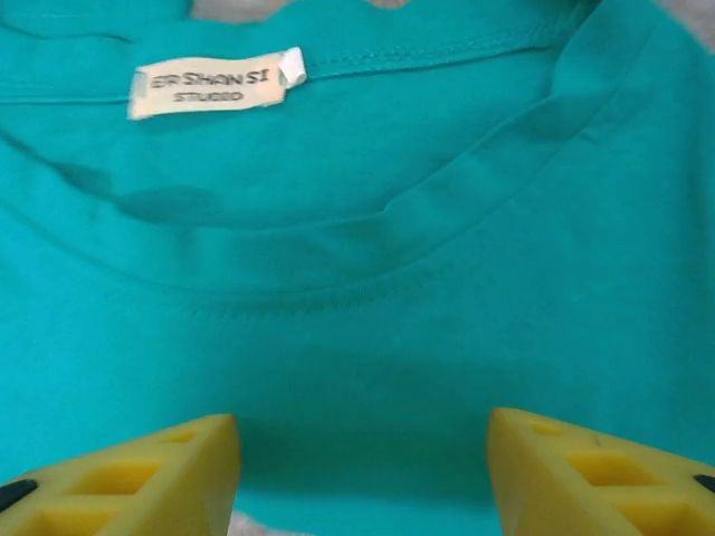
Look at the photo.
Operator: Let me know the depth of the surface at <419, 460>. (in cm)
Robot: 10.5 cm.
Operator: What's the camera depth reading for the surface at <553, 302> (cm)?
Robot: 10.6 cm.
Operator: Let me know the depth of the surface at <651, 314>. (in cm)
Robot: 10.6 cm.
Operator: From the viewpoint of this shot, is the surface at <486, 40> under 30 cm away? Yes or no?
Robot: Yes.
Operator: What's the z-distance of the surface at <335, 237> from the camera (cm)?
Robot: 10.4 cm.
Operator: Please tell me whether the surface at <168, 213> or the surface at <179, 437> is farther from the camera.
Robot: The surface at <168, 213>.
Operator: What's the length of the vector from the surface at <419, 460> to the surface at <651, 314> (cm)?
Robot: 6.7 cm.
